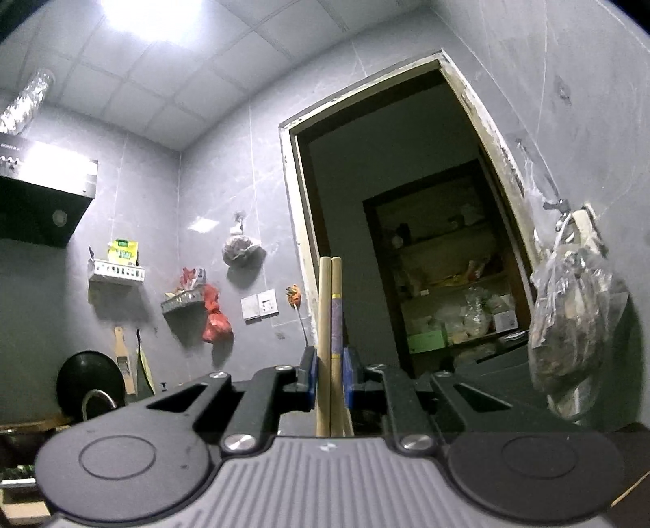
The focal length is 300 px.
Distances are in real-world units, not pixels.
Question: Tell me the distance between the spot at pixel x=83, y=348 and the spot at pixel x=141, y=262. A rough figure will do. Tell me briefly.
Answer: Close to 51 cm.

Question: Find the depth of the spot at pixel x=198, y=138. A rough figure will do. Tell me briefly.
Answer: Approximately 150 cm.

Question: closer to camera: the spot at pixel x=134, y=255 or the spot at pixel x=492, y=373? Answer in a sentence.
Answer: That would be the spot at pixel x=492, y=373.

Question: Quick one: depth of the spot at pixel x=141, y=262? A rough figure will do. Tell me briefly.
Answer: Roughly 123 cm.

